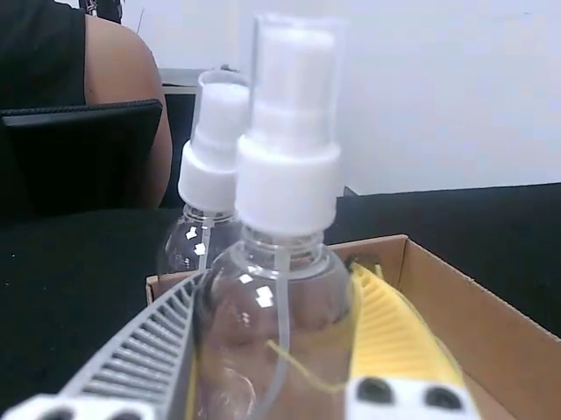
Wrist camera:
[request] Does the spot at pixel (500, 107) fall at a range of less than 0.4 m from the camera? Yes or no?
[reply] no
[request] Checking: how far is the white wall near (456, 87) from the spot at pixel (364, 87)? [metres]
[reply] 0.37 m
[request] Who is nearer to the camera, the spot at pixel (248, 301) or the white wall near (456, 87)?
[reply] the spot at pixel (248, 301)
[request] Along the viewing direction, how far away is the spot at pixel (364, 87)? [metres]
[reply] 1.19 m
[request] Given the spot at pixel (486, 363) and the spot at pixel (436, 28), return the one closer to the camera.
[reply] the spot at pixel (486, 363)
[request] Find the depth of the spot at pixel (16, 262). [metres]
[reply] 0.31 m
